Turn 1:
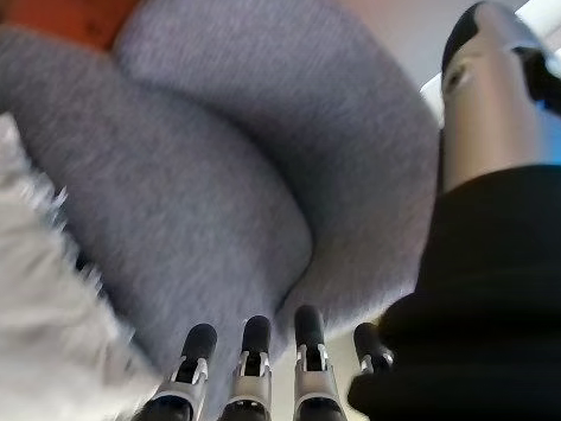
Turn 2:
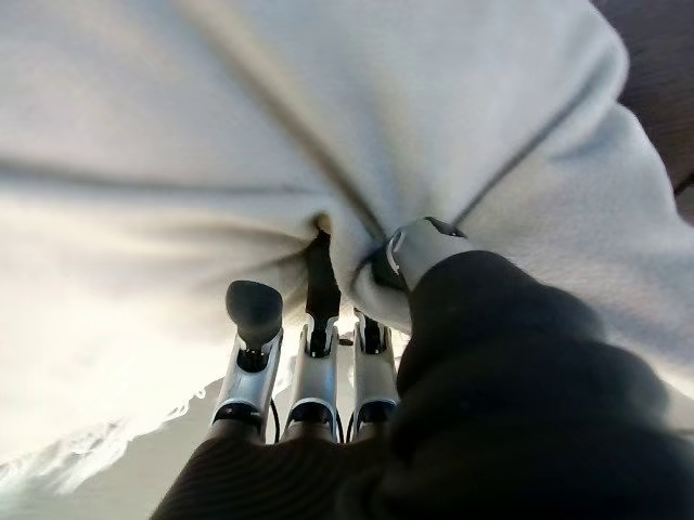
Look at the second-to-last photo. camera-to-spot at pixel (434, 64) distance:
94 cm
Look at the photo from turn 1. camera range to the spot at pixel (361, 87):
88 cm
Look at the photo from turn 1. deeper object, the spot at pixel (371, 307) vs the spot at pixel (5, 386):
The spot at pixel (371, 307)
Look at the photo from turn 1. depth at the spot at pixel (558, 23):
130 cm
